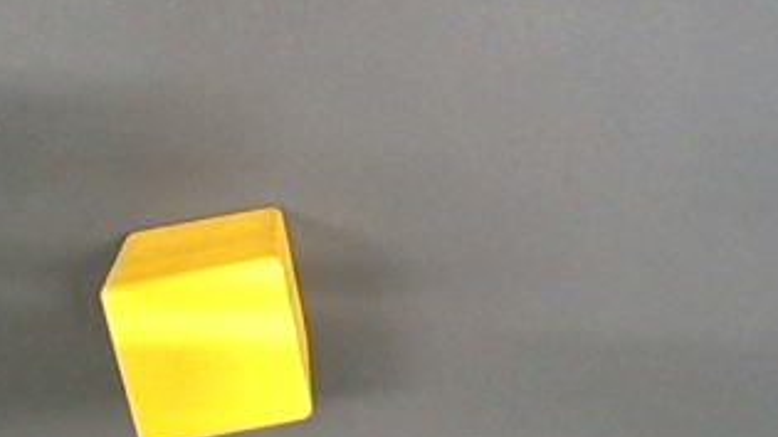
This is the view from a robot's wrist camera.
How wide is the yellow block near (201, 307) where the fingers would close on it (centimeters)?
Answer: Somewhere near 5.1 cm.
